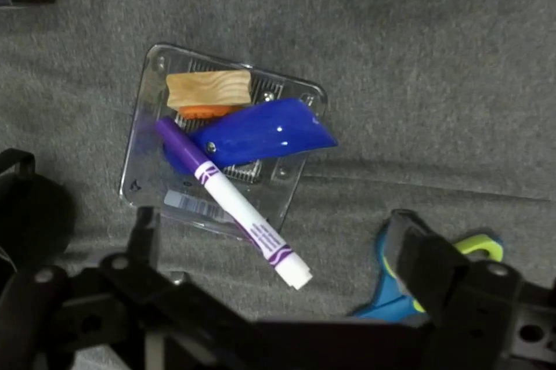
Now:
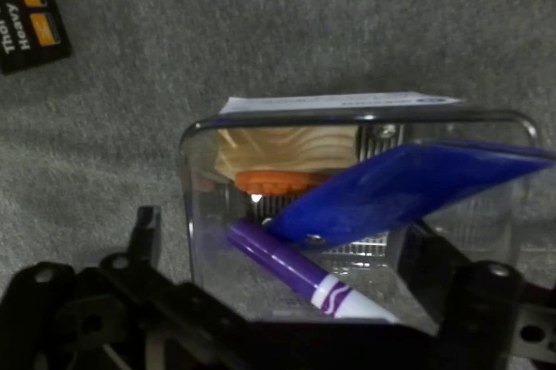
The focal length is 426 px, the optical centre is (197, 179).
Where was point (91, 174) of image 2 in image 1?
[57, 93]
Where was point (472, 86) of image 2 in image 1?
[309, 65]
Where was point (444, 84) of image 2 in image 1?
[294, 61]
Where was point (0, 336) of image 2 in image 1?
on the gripper
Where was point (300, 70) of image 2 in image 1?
[209, 39]
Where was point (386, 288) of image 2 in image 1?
[251, 199]
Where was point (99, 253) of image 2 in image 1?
[53, 157]
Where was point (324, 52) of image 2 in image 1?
[224, 29]
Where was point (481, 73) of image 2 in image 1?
[315, 58]
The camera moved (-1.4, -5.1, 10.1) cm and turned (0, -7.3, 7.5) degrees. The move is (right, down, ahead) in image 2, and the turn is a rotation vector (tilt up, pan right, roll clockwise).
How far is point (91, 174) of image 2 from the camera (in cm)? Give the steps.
In image 1: (57, 93)
Lens distortion: small
Without the rotation = (57, 93) rotated by (0, 7.3, -7.5) degrees = (105, 111)
Disparity in y = 111 − 174 = -63 px
Pixels from centre = 111 − 179 = -68 px
Depth = (focal length × move down − pixels from centre × move ahead) ÷ disparity = (426 × (-5.1) − (-68) × 10.1) ÷ (-63) = (-2172.6 − (-686.8)) ÷ (-63) = -1485.8 ÷ (-63) = 23.6 cm
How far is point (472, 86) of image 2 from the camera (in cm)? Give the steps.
In image 1: (309, 65)
Lens distortion: small
Without the rotation = (309, 65) rotated by (0, 7.3, -7.5) degrees = (352, 43)
Disparity in x = 352 − 472 = -120 px
Pixels from centre = 352 − 197 = 155 px
Depth = (focal length × move right − pixels from centre × move ahead) ÷ disparity = (426 × (-1.4) − 155 × 10.1) ÷ (-120) = (-596.4 − 1565.5) ÷ (-120) = -2161.9 ÷ (-120) = 18.0 cm
